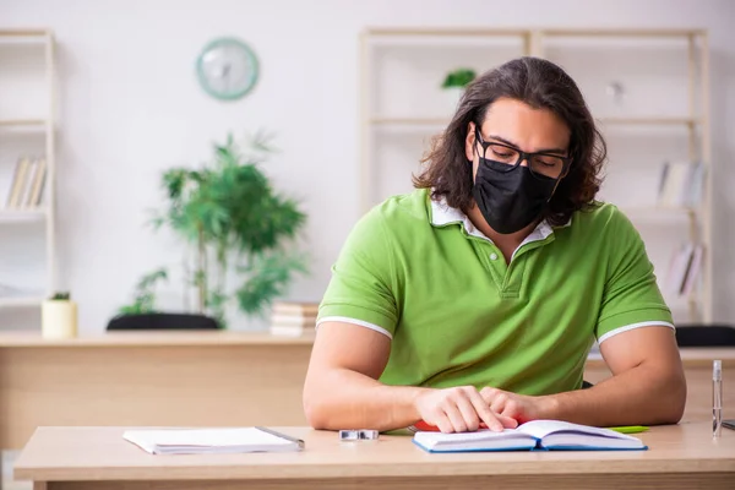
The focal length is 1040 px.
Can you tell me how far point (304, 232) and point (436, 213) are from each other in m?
3.52

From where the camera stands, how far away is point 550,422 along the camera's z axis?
1549 millimetres

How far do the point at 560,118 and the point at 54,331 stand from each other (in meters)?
2.19

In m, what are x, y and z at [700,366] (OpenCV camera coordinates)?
(0.96, 0.35, 3.00)

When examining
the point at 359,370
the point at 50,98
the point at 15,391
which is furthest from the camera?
the point at 50,98

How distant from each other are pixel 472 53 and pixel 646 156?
3.55 ft

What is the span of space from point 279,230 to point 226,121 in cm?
70

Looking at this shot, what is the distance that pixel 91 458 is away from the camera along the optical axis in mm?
1388

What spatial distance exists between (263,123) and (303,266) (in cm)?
82

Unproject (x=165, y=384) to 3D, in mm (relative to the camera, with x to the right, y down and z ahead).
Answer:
(-653, 451, 3373)

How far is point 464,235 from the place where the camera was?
1.94 m

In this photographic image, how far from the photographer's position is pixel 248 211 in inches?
198

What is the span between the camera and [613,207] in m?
2.09

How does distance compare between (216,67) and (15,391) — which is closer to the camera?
(15,391)

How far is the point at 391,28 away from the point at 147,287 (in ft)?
5.92

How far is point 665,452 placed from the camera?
148cm

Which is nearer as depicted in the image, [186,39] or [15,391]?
[15,391]

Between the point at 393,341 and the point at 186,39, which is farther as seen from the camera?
the point at 186,39

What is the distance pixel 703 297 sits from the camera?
528cm

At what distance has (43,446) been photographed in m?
1.49

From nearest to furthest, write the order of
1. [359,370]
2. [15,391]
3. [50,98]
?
[359,370] < [15,391] < [50,98]

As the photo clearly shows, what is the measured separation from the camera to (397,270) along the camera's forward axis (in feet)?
6.20

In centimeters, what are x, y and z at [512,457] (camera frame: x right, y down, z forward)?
(20, 29, 141)
